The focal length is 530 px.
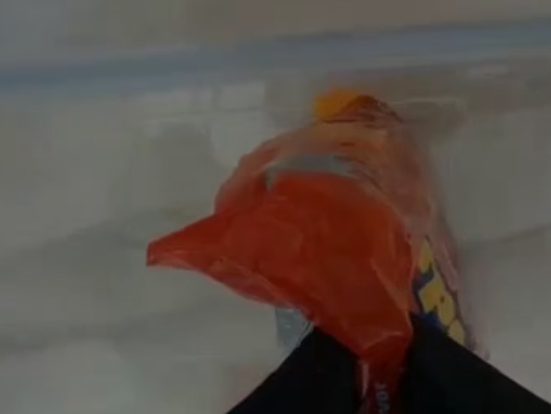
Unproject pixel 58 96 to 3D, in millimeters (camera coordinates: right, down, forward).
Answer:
(-84, -43, 218)

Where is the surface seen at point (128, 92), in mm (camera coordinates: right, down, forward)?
(-56, -43, 212)

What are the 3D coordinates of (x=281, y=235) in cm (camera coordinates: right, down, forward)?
(0.1, 0.5, 9.5)

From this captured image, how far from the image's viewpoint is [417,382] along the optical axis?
0.078m

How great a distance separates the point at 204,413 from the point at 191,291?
68 mm

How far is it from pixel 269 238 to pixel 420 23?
120mm

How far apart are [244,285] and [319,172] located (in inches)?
1.06

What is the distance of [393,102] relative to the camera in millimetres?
191

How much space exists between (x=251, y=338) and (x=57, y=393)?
4.39 inches

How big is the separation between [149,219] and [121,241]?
0.018 metres

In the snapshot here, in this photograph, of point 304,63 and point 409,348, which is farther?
point 304,63

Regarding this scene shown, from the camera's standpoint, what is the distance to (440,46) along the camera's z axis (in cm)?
18.1

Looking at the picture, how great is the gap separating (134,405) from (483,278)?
0.593ft

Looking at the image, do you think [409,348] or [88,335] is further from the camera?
[88,335]

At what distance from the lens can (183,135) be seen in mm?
212

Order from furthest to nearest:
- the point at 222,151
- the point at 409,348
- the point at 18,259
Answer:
the point at 18,259 → the point at 222,151 → the point at 409,348

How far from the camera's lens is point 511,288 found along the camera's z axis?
0.203 m

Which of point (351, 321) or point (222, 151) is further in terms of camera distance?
point (222, 151)

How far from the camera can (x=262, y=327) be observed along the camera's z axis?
23.4 cm

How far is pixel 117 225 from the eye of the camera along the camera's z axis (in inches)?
9.14

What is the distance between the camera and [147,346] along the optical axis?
9.88 inches

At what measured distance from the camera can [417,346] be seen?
0.082 m

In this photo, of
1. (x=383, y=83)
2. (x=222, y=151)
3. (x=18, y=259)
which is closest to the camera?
(x=383, y=83)
